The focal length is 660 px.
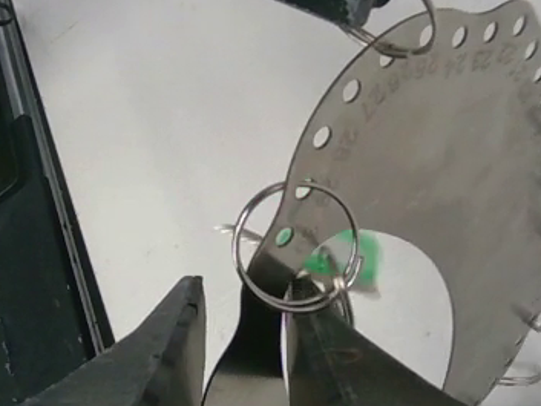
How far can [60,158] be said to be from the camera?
19.36 inches

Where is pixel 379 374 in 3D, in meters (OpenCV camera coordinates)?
(0.014, 0.023, 0.089)

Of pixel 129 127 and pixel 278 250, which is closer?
pixel 278 250

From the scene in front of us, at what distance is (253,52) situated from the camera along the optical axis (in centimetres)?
43.3

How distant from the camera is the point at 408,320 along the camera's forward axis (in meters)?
0.330

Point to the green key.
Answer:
[351,256]

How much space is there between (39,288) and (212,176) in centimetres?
15.2

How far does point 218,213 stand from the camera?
40.7cm

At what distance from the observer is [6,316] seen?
46.4cm

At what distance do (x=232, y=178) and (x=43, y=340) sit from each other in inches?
6.77

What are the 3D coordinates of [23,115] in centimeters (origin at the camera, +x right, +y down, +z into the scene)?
(-19.9, -7.0, 52.5)

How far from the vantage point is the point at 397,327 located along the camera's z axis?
0.332 m

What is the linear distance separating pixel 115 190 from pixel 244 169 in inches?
4.05

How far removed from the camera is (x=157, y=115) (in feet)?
1.501

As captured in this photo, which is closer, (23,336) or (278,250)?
(278,250)

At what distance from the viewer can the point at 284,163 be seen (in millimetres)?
395

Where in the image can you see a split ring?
(293, 239)

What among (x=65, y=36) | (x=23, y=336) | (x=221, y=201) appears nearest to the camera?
(x=221, y=201)

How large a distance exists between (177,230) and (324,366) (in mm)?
332
